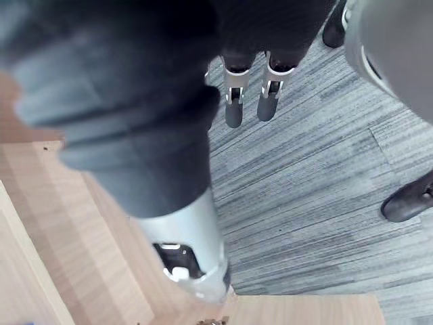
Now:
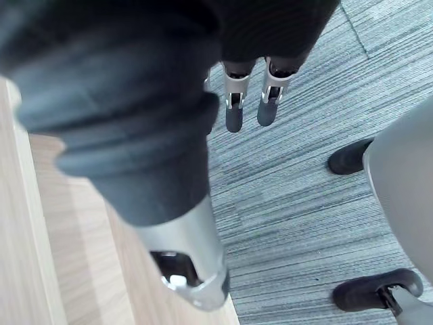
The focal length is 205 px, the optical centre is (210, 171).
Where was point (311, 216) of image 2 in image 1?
[269, 178]
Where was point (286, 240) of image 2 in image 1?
[251, 203]
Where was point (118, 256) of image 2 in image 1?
[113, 239]
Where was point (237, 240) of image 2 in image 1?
hidden
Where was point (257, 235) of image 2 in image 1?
[227, 202]
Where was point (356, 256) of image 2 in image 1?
[308, 207]
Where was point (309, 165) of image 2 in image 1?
[262, 133]
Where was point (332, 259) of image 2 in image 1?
[290, 212]
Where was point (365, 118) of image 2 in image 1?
[305, 82]
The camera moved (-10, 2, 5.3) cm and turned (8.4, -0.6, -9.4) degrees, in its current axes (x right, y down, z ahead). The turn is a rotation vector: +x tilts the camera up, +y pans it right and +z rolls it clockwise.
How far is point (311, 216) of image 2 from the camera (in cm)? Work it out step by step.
In image 1: (269, 178)
Lens distortion: small
Without the rotation = (269, 178) rotated by (-8.4, 0.6, 9.4) degrees = (268, 218)
Shift in x = 268 − 311 = -43 px
Pixels from centre = 268 − 210 = 58 px
Depth = (focal length × move right − pixels from centre × move ahead) ÷ shift = (205 × (-10) − 58 × 5.3) ÷ (-43) = (-2050 − 307.4) ÷ (-43) = -2357.4 ÷ (-43) = 54.8 cm
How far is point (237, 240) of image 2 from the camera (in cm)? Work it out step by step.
In image 1: hidden, so can't triangulate
Estimated depth ≈ 63.5 cm
